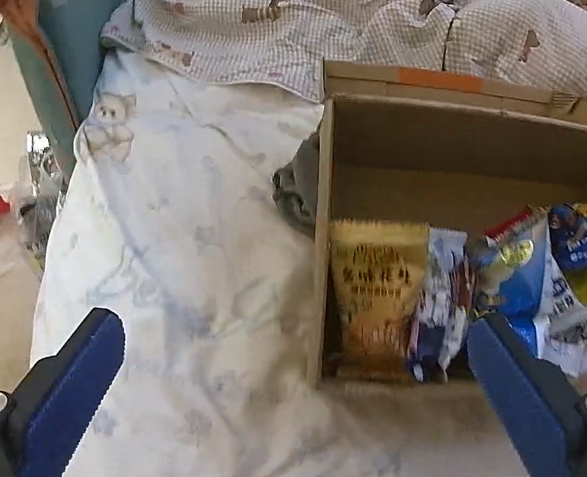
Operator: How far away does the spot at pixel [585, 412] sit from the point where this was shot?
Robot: Around 6.4 centimeters.
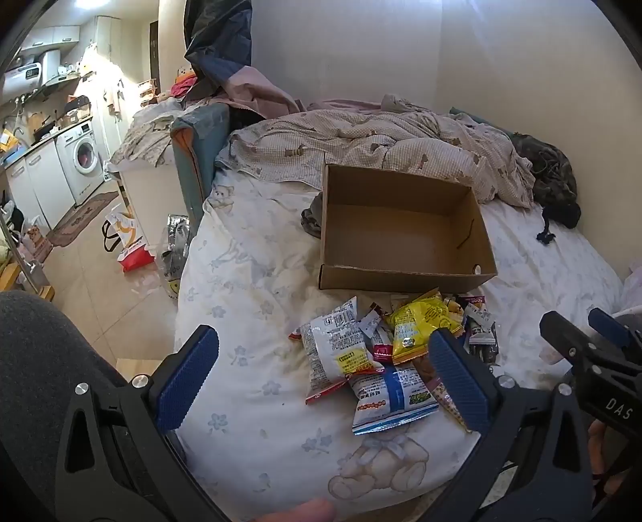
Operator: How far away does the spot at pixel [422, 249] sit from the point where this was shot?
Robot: Around 44.1 centimeters.
